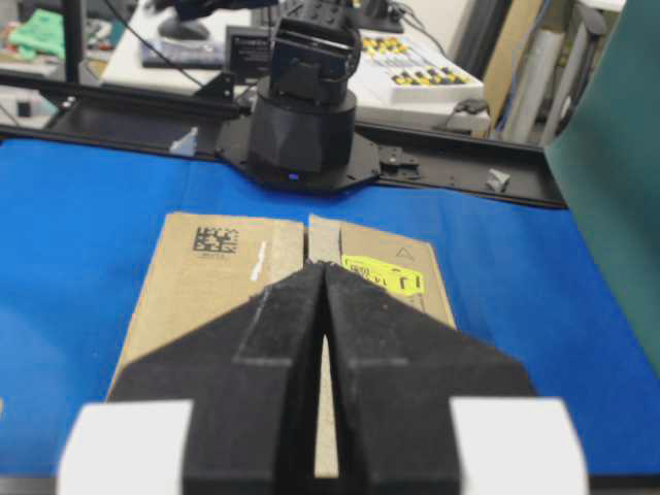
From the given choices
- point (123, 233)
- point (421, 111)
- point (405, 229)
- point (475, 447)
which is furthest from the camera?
point (421, 111)

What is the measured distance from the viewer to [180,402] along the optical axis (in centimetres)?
8.6

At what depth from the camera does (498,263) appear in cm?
71.8

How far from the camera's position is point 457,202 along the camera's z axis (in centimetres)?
81.9

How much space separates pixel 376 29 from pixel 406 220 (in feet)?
2.968

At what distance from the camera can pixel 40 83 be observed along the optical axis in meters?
0.934

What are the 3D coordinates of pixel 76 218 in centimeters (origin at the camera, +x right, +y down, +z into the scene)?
(-24.9, -3.8, 66.7)

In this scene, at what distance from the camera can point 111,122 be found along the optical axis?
0.872 metres

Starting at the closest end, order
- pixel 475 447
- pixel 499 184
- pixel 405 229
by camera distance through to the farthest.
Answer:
1. pixel 475 447
2. pixel 405 229
3. pixel 499 184

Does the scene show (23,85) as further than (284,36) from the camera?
Yes

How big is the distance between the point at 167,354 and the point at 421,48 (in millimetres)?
1428

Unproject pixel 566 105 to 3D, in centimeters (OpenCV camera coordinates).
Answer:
(80.1, -50.4, 223.4)

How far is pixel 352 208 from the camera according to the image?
768 mm

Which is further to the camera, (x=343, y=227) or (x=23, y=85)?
(x=23, y=85)

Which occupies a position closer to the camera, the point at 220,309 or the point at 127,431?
the point at 127,431

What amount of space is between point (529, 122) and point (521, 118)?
39 mm

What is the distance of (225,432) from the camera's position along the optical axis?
81 mm

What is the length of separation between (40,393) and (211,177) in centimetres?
36.4

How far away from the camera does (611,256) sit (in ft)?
2.391

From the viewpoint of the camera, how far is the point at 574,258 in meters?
0.752

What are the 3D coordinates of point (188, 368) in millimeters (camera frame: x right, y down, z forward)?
(-20, 16, 96)

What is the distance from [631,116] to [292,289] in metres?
0.728

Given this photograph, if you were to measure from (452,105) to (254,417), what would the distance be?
1.230m
